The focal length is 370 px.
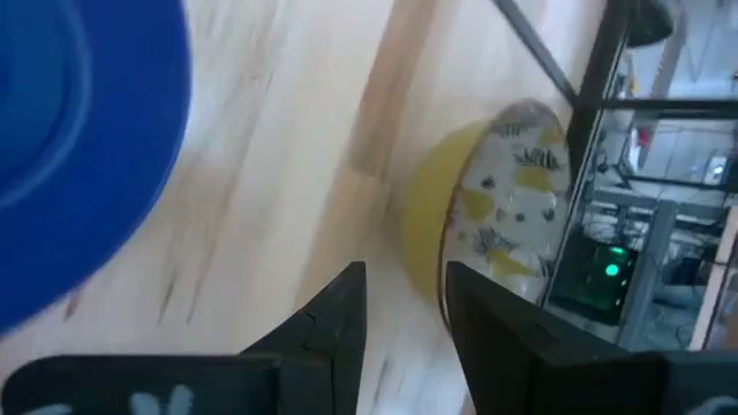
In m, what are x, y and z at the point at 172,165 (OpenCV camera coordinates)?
(-0.047, -0.010, 0.088)

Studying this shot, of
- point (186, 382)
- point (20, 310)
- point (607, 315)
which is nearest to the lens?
point (186, 382)

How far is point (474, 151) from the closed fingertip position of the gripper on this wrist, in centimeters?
6.4

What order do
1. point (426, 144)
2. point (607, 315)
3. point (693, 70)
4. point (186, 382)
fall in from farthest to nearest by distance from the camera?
point (693, 70) > point (607, 315) > point (426, 144) > point (186, 382)

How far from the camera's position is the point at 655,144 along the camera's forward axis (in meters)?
2.842

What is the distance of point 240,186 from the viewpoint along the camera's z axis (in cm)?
14.2

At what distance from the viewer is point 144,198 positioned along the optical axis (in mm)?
87

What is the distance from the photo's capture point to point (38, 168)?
9.6 cm

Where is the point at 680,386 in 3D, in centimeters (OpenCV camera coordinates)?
(3.0, 1.7, 3.6)

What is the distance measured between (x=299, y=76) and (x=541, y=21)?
0.680 feet

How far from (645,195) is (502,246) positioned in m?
3.227

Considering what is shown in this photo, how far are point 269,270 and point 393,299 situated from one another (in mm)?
84

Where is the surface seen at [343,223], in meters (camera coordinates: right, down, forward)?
(-0.013, 0.007, 0.179)

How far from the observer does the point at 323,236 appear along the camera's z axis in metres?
0.172

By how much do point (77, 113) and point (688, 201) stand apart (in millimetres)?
3489

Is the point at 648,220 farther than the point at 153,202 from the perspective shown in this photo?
Yes

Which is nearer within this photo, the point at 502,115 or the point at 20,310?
the point at 20,310

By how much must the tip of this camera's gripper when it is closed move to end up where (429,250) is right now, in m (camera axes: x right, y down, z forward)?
(0.013, -0.002, 0.038)

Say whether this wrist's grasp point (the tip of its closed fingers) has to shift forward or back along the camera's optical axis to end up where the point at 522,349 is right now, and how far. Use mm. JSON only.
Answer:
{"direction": "back", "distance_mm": 47}

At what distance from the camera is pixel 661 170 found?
2.781 metres

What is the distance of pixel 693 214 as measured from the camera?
2638 mm

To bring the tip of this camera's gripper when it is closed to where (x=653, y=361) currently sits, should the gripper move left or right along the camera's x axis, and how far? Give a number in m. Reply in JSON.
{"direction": "right", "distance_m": 0.018}

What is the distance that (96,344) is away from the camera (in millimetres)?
120

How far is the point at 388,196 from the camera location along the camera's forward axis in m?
0.196

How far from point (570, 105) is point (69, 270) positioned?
0.357 m

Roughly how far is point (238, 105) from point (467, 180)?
0.137m

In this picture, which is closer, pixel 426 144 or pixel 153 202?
pixel 153 202
